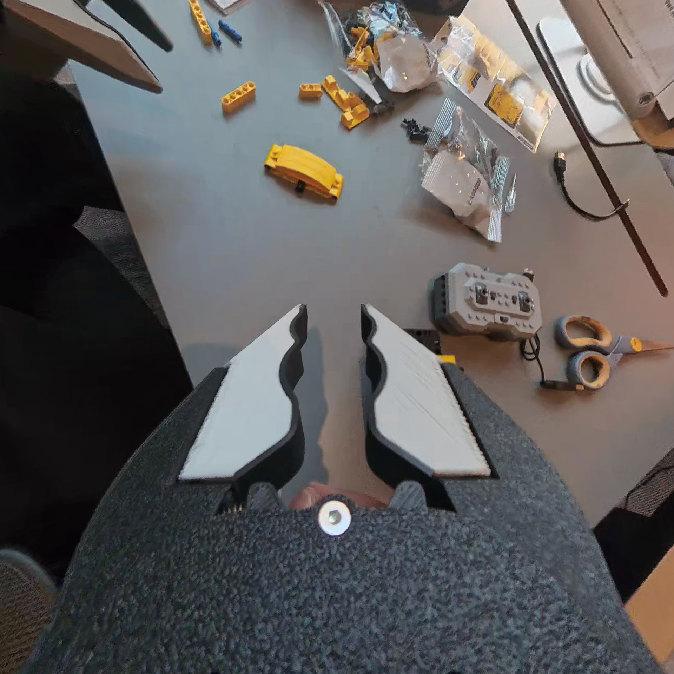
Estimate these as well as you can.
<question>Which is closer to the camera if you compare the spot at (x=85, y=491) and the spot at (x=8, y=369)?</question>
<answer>The spot at (x=8, y=369)</answer>
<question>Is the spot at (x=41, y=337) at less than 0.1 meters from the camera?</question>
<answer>Nope</answer>
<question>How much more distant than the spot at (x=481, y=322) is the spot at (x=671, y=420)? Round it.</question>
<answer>0.10 meters</answer>
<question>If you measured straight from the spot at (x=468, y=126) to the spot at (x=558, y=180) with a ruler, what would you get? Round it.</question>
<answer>0.17 meters</answer>
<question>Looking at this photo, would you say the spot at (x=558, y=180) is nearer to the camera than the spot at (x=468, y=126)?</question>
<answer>Nope</answer>
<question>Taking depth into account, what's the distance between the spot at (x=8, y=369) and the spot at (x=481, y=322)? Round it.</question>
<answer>0.41 meters</answer>
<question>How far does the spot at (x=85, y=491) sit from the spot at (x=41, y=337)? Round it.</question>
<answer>0.15 meters</answer>
